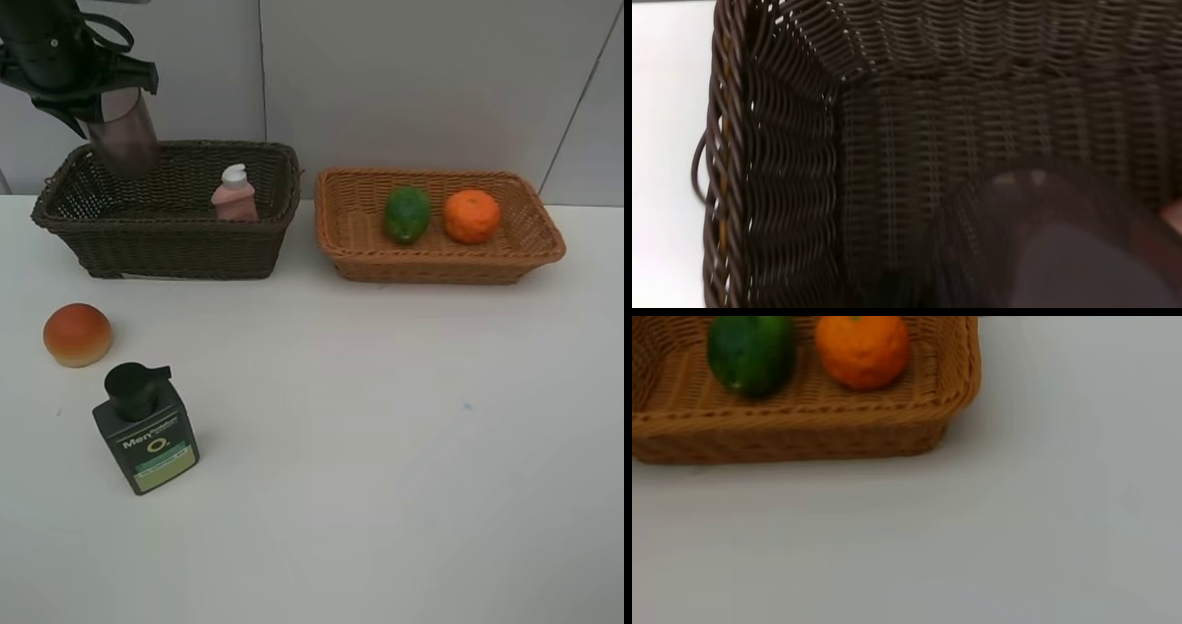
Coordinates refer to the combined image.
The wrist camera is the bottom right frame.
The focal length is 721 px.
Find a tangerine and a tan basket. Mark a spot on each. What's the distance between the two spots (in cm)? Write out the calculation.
Tangerine: pixel (863, 341), depth ≈ 55.0 cm
Tan basket: pixel (784, 434), depth ≈ 50.7 cm
Gap across the image ≈ 9.0 cm
Depth gap = 55.0 − 50.7 = 4.3 cm
Distance = √(gap across the image² + depth gap²) = √(9.0² + 4.3²) = 10.0 cm
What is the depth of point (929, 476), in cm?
53.9
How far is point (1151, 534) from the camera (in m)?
0.490
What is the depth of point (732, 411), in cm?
49.4
